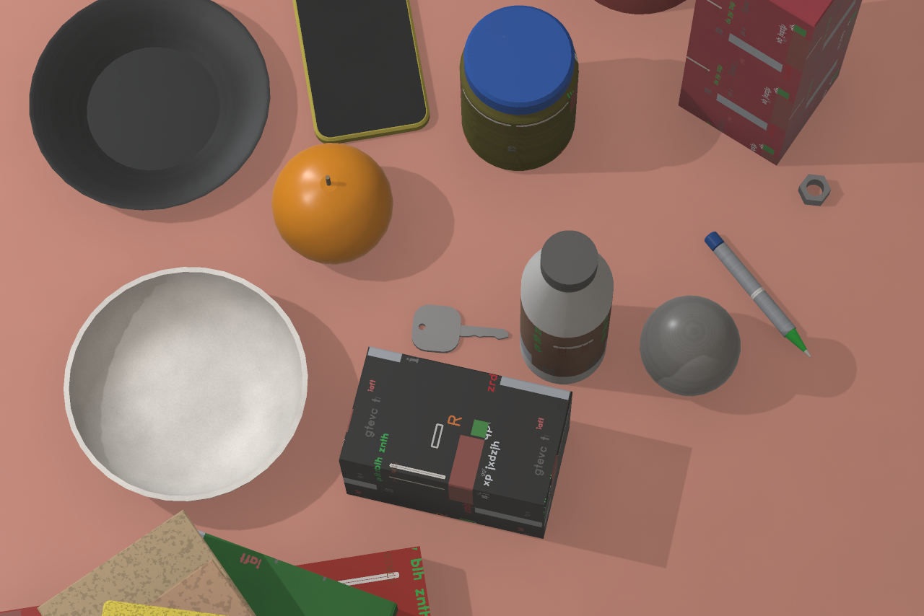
Question: How far from the camera would you say the bowl at [185, 384] is? A rough figure will do.
Answer: Looks like 146 cm.

Question: Give me the range from the camera to the plate at [149, 101]. A rough figure will do.
Answer: Approximately 152 cm.

Question: Along the viewing direction, how far away is the box at [455, 441]? A rough figure will do.
Answer: The depth is 137 cm.

Question: What is the depth value of the jar at [518, 88]? A rough figure will do.
Answer: 141 cm from the camera.

Question: How far into the scene is the point at [744, 130], counting from the camera? A rough figure will do.
Answer: 149 cm or so.

Question: Say the depth of the point at [502, 507]. A rough figure will do.
Answer: 139 cm, roughly.

Question: How far does the camera sit from the point at [51, 277]? A rough figure will do.
Answer: Approximately 149 cm.

